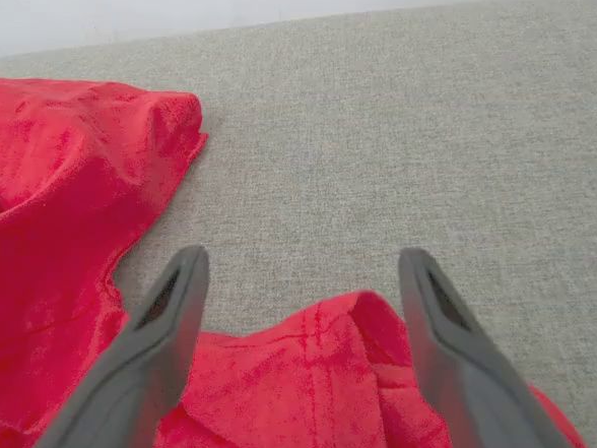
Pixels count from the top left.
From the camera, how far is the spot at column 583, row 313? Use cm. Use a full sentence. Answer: The z-distance from the camera to the spot at column 583, row 313 is 16.8 cm.
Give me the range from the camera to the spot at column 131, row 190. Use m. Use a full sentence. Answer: Looking through the camera, the spot at column 131, row 190 is about 0.198 m away.
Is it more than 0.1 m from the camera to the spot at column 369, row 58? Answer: Yes
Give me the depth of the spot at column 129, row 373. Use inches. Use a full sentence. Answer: From the lens, the spot at column 129, row 373 is about 3.0 in away.
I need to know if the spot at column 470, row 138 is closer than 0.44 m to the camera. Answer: Yes
